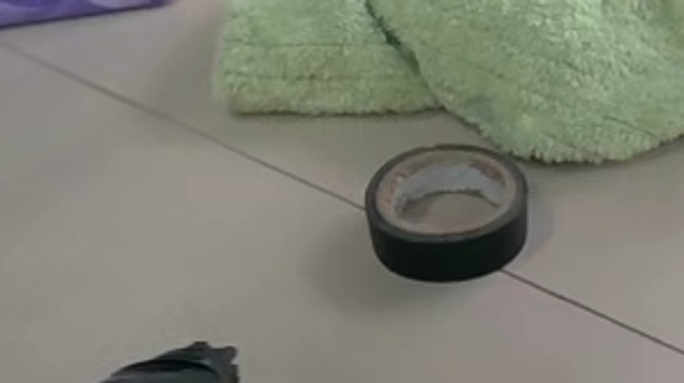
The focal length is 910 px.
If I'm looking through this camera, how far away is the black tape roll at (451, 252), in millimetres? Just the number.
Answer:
275
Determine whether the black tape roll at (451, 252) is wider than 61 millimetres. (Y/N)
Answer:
N
